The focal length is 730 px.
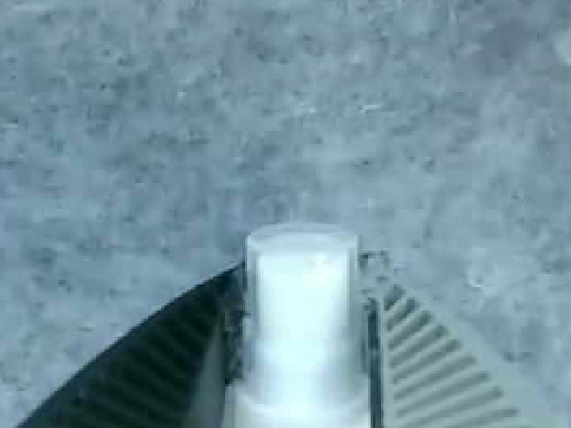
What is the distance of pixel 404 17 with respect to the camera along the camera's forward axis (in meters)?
0.12

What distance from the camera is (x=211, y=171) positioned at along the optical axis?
131 mm

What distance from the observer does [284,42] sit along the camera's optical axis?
124mm

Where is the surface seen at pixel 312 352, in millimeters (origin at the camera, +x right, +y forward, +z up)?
(4, 112, -21)

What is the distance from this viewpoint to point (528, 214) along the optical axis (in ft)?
0.43

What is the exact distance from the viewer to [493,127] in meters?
0.13

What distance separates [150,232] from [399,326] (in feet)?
0.17

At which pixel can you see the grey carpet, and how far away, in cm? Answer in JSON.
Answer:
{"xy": [83, 38], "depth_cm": 12.5}

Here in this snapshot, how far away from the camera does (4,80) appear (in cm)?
12.8

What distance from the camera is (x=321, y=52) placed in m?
0.12

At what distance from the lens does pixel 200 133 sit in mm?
129

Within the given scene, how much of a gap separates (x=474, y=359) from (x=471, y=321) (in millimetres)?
35

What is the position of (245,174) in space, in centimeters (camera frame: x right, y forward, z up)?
(-0.7, 13.1, 0.7)

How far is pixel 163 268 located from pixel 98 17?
4.6cm

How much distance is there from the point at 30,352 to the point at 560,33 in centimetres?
11.2
